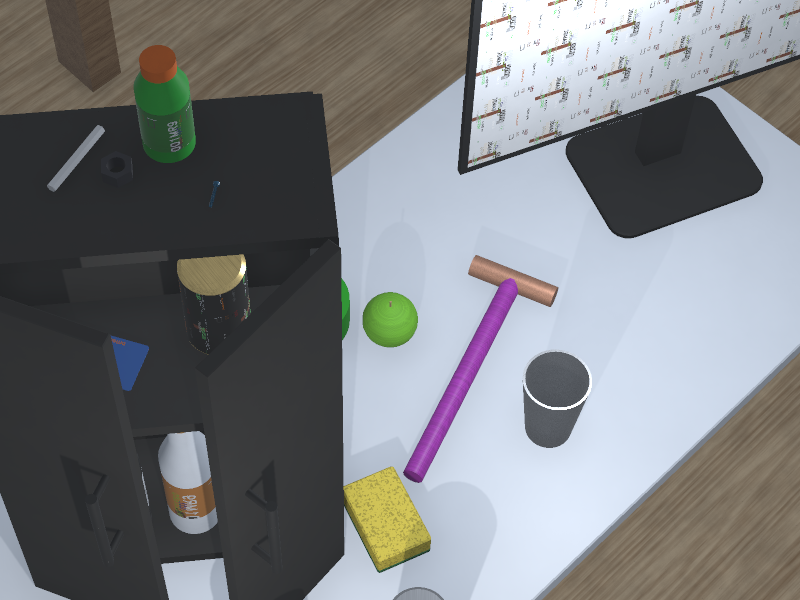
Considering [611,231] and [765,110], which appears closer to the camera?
[611,231]

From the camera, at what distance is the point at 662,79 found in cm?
216.7

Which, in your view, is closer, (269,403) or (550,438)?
(269,403)

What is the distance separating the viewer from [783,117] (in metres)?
3.563

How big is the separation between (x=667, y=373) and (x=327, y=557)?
486mm

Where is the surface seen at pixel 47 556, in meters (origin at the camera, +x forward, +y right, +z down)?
(1.921, -0.375, 0.273)

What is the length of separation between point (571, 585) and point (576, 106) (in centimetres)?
113.7

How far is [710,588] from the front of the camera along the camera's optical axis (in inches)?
119.18

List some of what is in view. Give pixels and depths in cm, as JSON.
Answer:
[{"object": "monitor", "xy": [615, 76], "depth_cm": 212.0}, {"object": "cup", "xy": [554, 389], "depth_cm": 212.3}]

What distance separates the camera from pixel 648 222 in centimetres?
229.1

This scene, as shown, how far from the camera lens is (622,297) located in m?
2.242

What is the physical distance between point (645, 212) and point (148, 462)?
70.6 cm

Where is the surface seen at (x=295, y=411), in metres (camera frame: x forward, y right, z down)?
(1.653, -0.096, 0.102)

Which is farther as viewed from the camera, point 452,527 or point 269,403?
point 452,527

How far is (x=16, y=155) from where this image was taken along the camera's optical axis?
5.115 feet

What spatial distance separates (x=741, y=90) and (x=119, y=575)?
2.090 meters

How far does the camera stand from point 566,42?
2022 millimetres

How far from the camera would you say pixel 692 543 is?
3070 millimetres
